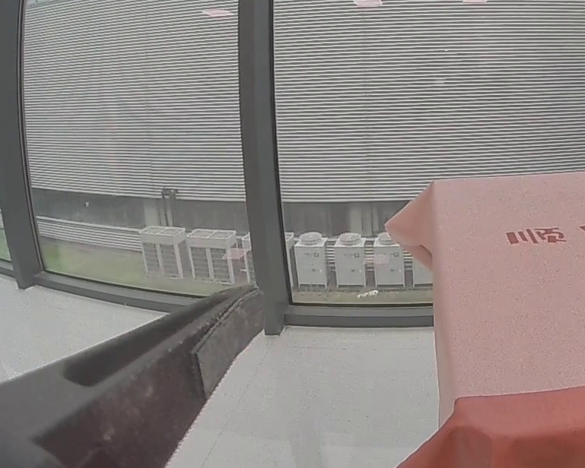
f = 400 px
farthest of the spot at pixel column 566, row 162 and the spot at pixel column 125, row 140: spot at pixel column 125, row 140
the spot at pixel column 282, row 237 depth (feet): 5.6
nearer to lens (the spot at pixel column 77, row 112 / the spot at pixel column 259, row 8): spot at pixel column 259, row 8
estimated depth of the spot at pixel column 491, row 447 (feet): 0.6
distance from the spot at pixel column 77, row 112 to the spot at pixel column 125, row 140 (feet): 1.0
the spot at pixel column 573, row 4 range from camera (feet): 3.5
